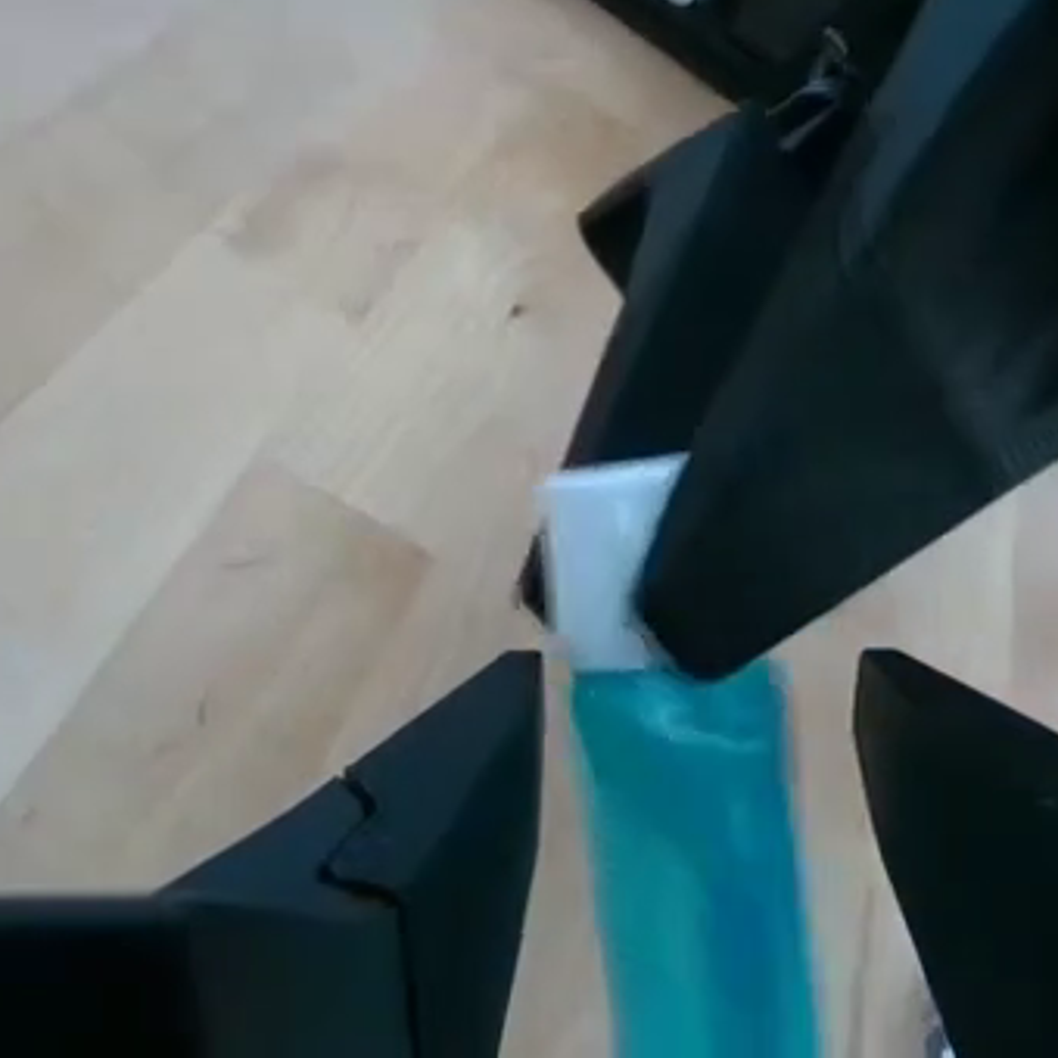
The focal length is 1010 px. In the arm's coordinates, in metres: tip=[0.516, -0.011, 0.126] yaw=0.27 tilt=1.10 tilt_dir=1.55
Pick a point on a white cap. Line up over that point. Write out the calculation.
White cap: pixel (605, 499)
Going straight down, the gripper lands at: (695, 683)
Offset right in the picture ≈ -0.020 m
Offset up in the picture ≈ 0.007 m
Picture right, in the arm's axes = (cos(yaw), sin(yaw)) = (cos(0.27), sin(0.27)) = (0.964, 0.267)
Picture up, in the arm's axes = (-sin(yaw), cos(yaw)) = (-0.267, 0.964)
Move = offset right × picture right + offset up × picture up = -0.020 × (0.964, 0.267) + 0.007 × (-0.267, 0.964) = (-0.021, 0.001) m
Target = tip + move = (0.516, -0.011) + (-0.021, 0.001) = (0.495, -0.010) m
Length of the move = √((-0.021)² + 0.001²) = 0.021 m
Lined up already (within 0.02 m)? 0.021 ≥ 0.02, so no
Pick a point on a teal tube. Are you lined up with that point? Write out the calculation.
Teal tube: pixel (689, 760)
Going straight down, the gripper lands at: (695, 683)
Offset right in the picture ≈ -0.008 m
Offset up in the picture ≈ -0.014 m
Picture right, in the arm's axes = (cos(yaw), sin(yaw)) = (cos(0.27), sin(0.27)) = (0.964, 0.267)
Picture up, in the arm's axes = (-sin(yaw), cos(yaw)) = (-0.267, 0.964)
Move = offset right × picture right + offset up × picture up = -0.008 × (0.964, 0.267) + (-0.014) × (-0.267, 0.964) = (-0.004, -0.016) m
Target = tip + move = (0.516, -0.011) + (-0.004, -0.016) = (0.512, -0.027) m
Length of the move = √((-0.004)² + (-0.016)²) = 0.016 m
Lined up (within 0.02 m)? 0.016 < 0.02, so yes
